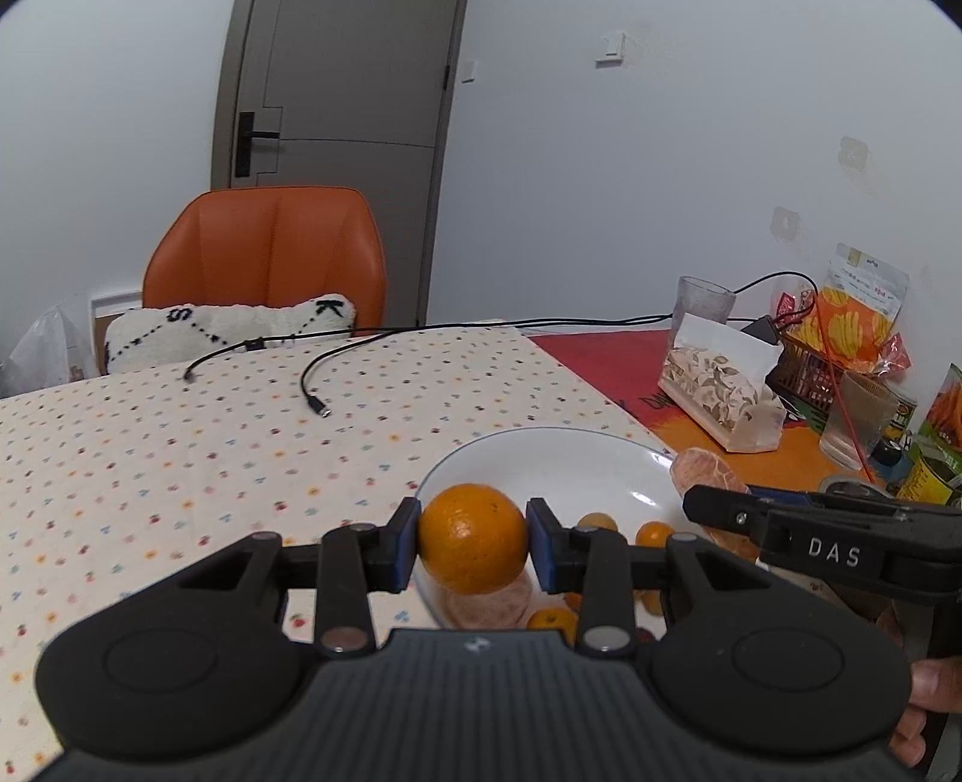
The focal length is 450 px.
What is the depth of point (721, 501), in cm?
16.4
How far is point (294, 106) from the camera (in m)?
1.20
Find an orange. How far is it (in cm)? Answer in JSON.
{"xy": [472, 533], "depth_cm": 12.3}
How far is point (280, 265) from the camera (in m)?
0.76
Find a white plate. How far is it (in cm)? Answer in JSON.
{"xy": [582, 471], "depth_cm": 29.7}
